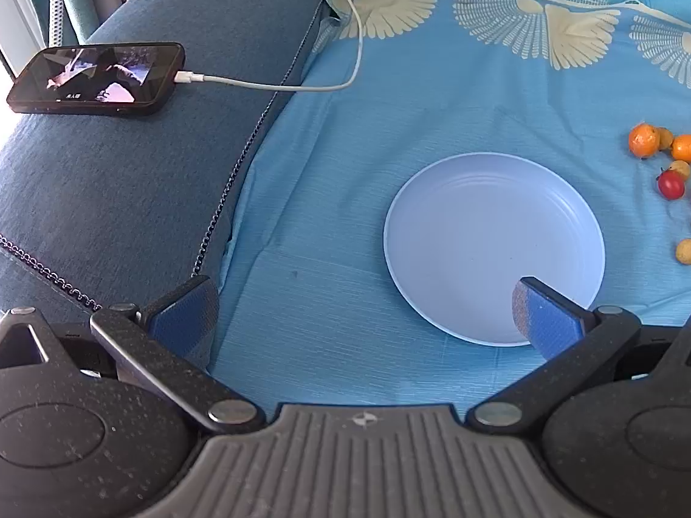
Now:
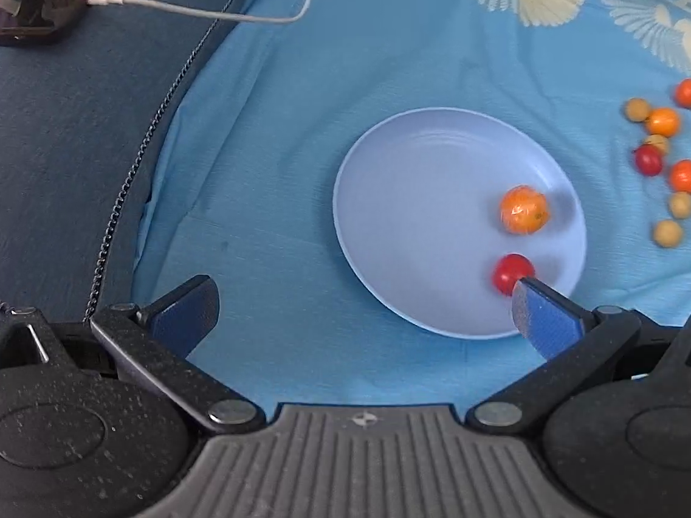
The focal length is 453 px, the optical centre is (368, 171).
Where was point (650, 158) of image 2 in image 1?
[672, 183]
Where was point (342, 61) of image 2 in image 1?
[392, 115]
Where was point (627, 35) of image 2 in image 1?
[654, 67]
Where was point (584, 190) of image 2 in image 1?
[609, 217]
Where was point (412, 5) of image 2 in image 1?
[453, 60]
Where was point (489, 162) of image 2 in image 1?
[520, 197]
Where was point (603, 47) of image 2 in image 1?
[630, 82]
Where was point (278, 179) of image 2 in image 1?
[339, 219]
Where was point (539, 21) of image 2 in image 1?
[570, 64]
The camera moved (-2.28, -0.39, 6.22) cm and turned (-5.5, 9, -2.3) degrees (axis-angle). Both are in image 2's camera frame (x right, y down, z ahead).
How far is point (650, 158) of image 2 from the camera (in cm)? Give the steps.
Match in image 1: (672, 183)
Lens distortion: too large to triangulate
Depth ≈ 37.6 cm
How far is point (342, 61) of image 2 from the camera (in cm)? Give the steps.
Match in image 1: (392, 115)
Lens distortion: small
Without the rotation = (392, 115) rotated by (5.5, -9, 2.3) degrees = (324, 69)
Shift in x = 324 − 342 = -18 px
Pixels from centre = 324 − 368 = -44 px
Depth = (focal length × move right − pixels from centre × move ahead) ÷ shift = (453 × (-2.28) − (-44) × 6.22) ÷ (-18) = (-1032.84 − (-273.68)) ÷ (-18) = -759.16 ÷ (-18) = 42.2 cm
